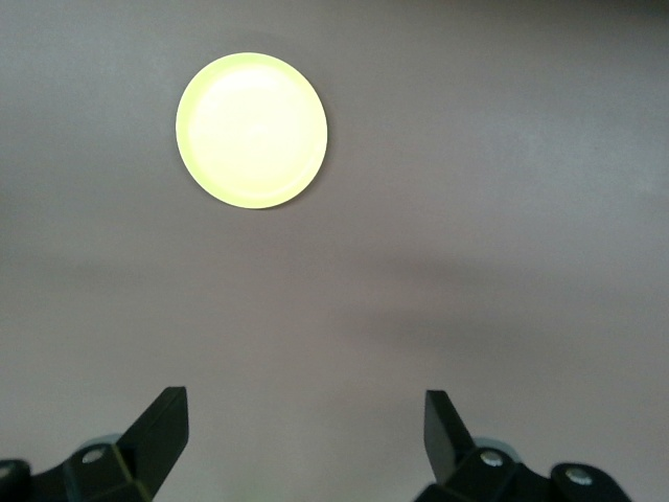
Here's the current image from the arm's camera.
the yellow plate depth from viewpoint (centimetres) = 50.9
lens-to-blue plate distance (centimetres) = Not in this picture.
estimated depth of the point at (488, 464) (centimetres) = 10.1
